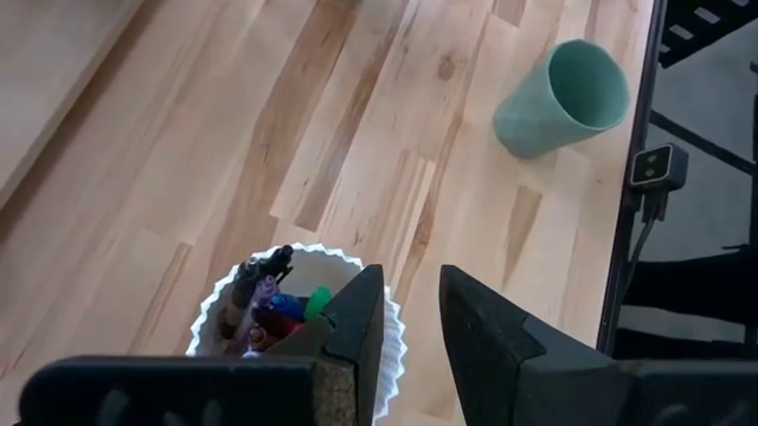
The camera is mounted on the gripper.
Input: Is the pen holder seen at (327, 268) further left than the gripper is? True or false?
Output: True
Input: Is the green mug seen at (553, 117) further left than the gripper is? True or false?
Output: False
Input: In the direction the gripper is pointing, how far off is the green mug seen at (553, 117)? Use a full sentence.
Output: The remaining forward travel before the fingers are even with the green mug seen at (553, 117) is 25.1 centimeters.
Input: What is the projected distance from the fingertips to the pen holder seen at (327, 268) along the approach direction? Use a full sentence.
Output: Depth-wise, along the approach, the pen holder seen at (327, 268) lies in front of the fingers by 10.6 centimeters.
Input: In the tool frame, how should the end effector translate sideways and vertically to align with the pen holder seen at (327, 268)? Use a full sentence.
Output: To line the gripper up with the pen holder seen at (327, 268) in its own frame, it should move 4.2 centimeters left and 5.1 centimeters down.
